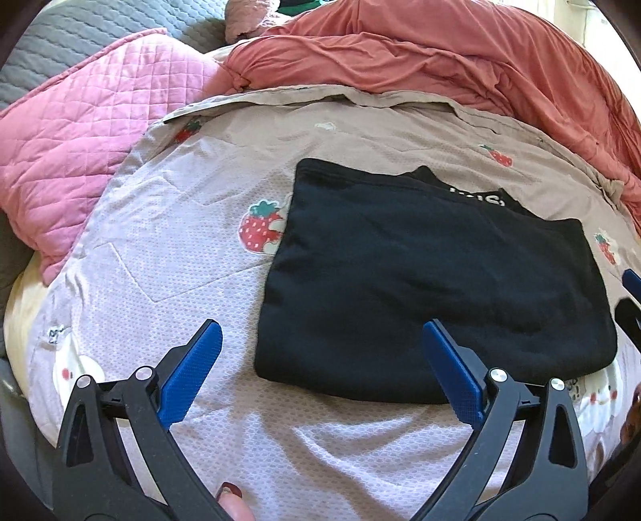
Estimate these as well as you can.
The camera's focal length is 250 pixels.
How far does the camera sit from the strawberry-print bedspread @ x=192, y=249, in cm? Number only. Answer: 23.5
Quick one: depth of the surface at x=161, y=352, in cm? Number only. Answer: 16.4
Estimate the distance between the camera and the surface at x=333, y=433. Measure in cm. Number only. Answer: 13.2
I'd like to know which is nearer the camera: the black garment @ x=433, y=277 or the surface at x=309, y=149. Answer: black garment @ x=433, y=277
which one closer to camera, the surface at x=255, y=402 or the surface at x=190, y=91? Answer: surface at x=255, y=402
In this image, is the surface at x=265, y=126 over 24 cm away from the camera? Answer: yes
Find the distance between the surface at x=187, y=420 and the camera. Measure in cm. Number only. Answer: 13.0
